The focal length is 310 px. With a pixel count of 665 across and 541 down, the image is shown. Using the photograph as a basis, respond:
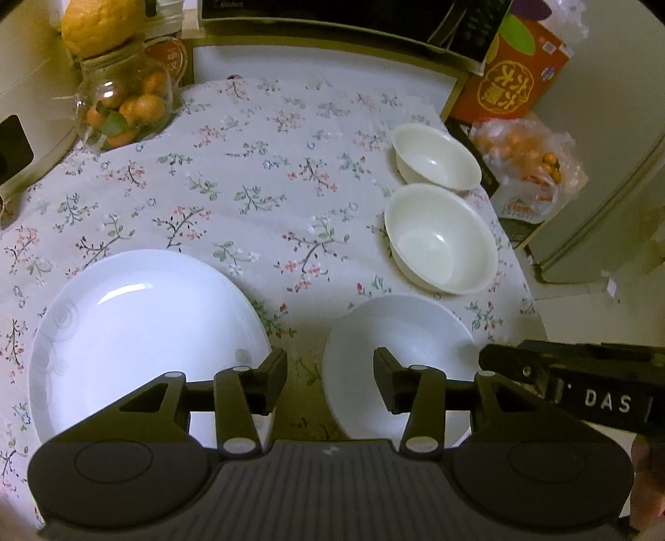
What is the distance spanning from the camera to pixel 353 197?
1.016ft

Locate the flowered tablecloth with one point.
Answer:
(270, 175)

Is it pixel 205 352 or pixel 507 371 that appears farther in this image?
pixel 205 352

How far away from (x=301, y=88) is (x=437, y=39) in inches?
8.94

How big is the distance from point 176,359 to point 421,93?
0.566 meters

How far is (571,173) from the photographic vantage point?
20.15 inches

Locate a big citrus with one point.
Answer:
(99, 25)

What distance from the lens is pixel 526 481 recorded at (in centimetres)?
4.1

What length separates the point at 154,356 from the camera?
0.582 feet

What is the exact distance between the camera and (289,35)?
0.363 metres

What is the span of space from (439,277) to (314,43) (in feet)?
1.315

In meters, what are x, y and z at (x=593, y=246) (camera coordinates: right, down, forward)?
(0.703, -0.094, 0.594)

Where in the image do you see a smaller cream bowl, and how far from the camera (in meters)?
(437,156), 0.357 meters

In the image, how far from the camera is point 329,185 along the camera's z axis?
1.028 feet

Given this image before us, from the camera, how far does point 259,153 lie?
1.034 ft

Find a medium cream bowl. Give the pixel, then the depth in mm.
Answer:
(440, 241), 305 mm

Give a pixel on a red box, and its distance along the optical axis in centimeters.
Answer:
(511, 79), 51.4 centimeters

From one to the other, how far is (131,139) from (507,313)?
45.9cm

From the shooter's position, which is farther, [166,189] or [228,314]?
[166,189]

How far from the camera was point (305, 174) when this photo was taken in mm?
314

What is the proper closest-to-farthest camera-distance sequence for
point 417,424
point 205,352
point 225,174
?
1. point 417,424
2. point 205,352
3. point 225,174

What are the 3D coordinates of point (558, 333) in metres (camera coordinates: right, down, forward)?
(0.650, 0.145, 0.692)
